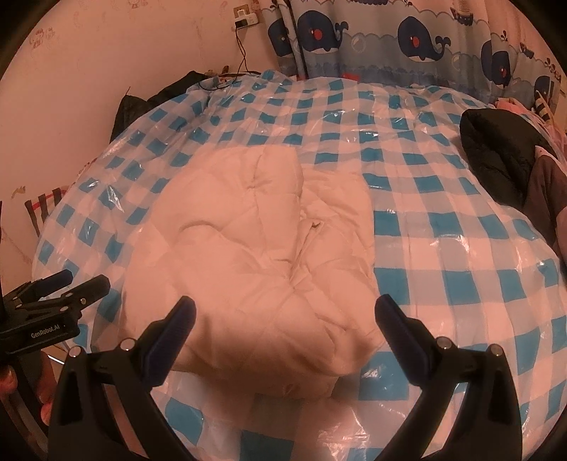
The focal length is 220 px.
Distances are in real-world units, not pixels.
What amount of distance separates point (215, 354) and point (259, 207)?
14.2 cm

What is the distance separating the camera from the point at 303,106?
2.166ft

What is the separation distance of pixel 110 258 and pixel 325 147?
576mm

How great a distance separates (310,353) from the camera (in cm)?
13.3

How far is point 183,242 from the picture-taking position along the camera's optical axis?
195mm

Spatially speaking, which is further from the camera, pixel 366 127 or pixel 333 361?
pixel 366 127

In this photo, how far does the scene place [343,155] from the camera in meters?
0.481

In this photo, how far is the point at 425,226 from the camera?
0.965ft

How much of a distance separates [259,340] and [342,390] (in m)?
0.122

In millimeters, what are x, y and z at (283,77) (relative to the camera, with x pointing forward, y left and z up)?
(769, 1, 692)

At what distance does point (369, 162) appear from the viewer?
44.4cm

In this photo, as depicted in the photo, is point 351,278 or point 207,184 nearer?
point 351,278

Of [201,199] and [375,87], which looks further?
[375,87]

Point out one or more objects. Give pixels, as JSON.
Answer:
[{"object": "whale-print curtain", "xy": [408, 39]}]

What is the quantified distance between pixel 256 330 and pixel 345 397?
132 millimetres

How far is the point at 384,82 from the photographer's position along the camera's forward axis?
733 mm

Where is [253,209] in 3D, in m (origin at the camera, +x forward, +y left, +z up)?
(0.215, 0.030, 0.026)

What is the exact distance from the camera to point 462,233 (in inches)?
10.32
